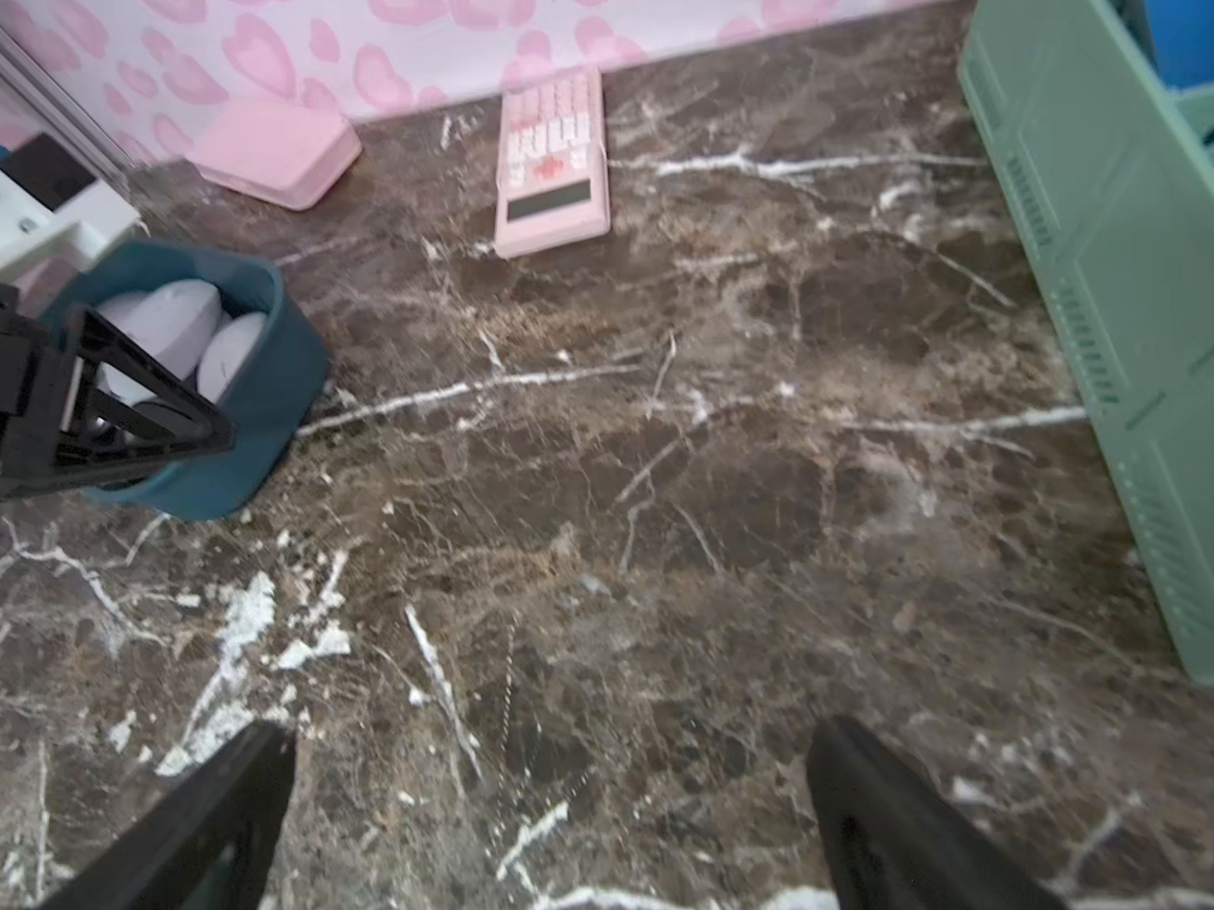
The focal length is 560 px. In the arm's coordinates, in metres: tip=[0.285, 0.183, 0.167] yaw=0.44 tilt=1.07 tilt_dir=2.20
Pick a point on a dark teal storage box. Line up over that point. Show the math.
Dark teal storage box: at (205, 488)
Where the gripper would land: (669, 792)
Offset right in the image ≈ -0.247 m
Offset up in the image ≈ 0.140 m
Image right, in the arm's axes = (cos(yaw), sin(yaw)) = (cos(0.44), sin(0.44)) = (0.905, 0.426)
Image up, in the arm's axes = (-sin(yaw), cos(yaw)) = (-0.426, 0.905)
Move = offset right × image right + offset up × image up = -0.247 × (0.905, 0.426) + 0.140 × (-0.426, 0.905) = (-0.283, 0.021) m
Target = tip + move = (0.285, 0.183) + (-0.283, 0.021) = (0.002, 0.204) m
Length of the move = √((-0.283)² + 0.021²) = 0.284 m
Lined up before the move (within 0.02 m)? 0.284 ≥ 0.02, so no
